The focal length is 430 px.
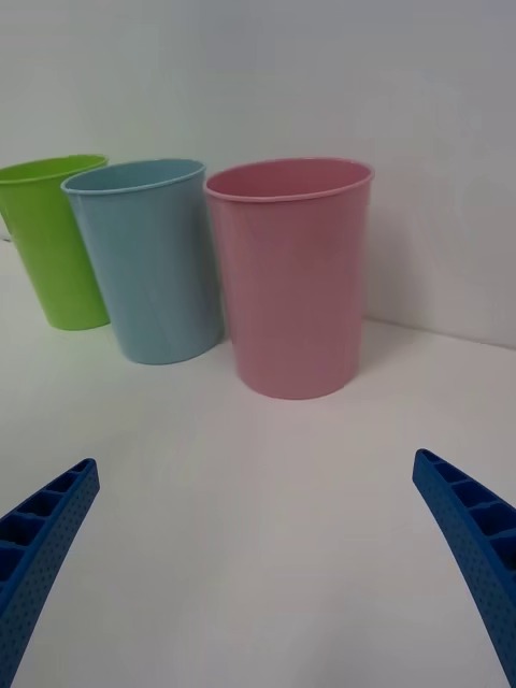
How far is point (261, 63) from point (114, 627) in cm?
56.3

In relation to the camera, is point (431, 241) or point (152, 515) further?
point (431, 241)

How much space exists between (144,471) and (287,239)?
24.8cm

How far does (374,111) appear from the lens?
446 mm

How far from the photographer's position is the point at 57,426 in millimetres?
459

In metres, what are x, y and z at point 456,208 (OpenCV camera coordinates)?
(0.219, -0.151, 0.454)

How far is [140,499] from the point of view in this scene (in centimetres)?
37.1

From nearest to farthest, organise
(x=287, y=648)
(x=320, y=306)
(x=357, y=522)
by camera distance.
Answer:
1. (x=287, y=648)
2. (x=357, y=522)
3. (x=320, y=306)

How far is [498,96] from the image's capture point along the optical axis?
38.6cm

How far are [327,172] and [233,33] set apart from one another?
0.675ft

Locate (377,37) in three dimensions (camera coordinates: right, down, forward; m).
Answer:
(0.122, -0.306, 0.411)

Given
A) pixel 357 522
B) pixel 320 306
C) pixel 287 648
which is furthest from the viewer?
pixel 320 306

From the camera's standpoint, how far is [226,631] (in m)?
0.276

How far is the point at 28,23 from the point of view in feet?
2.066

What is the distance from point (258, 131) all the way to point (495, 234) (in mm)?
303

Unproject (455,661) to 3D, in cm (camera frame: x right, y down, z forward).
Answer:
(12.1, 19.0, 25.2)

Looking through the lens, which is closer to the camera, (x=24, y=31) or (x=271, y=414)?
(x=271, y=414)

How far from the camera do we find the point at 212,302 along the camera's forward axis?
53.5cm

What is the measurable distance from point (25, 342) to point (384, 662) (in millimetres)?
586

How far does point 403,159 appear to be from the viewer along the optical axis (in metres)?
0.456

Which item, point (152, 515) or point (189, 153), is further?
point (189, 153)

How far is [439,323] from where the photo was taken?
0.534 meters

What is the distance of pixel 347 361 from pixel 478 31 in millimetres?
324
